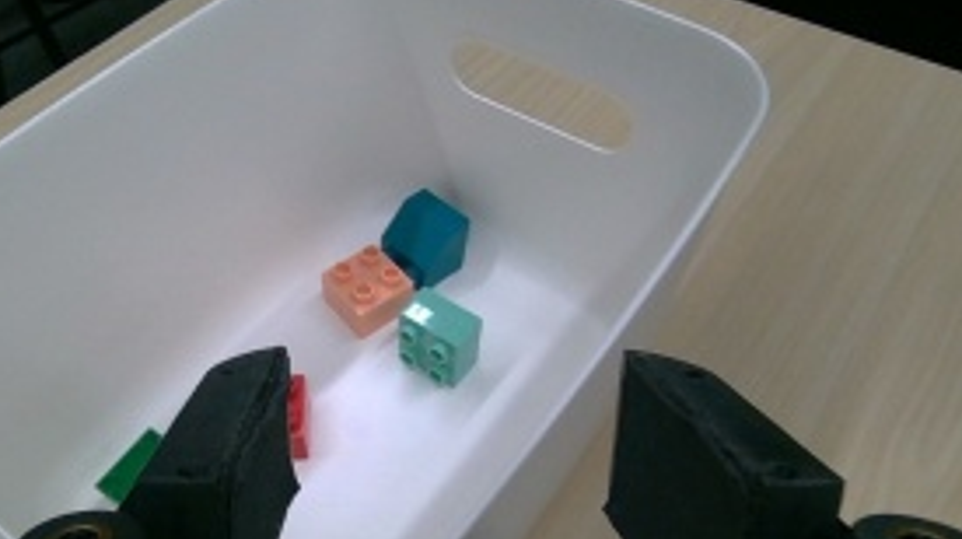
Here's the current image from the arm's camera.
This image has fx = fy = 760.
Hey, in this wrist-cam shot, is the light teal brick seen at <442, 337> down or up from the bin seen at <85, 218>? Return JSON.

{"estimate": "down"}

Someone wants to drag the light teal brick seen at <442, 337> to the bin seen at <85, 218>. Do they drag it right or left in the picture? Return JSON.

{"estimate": "left"}

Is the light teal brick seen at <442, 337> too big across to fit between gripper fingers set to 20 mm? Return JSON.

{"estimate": true}

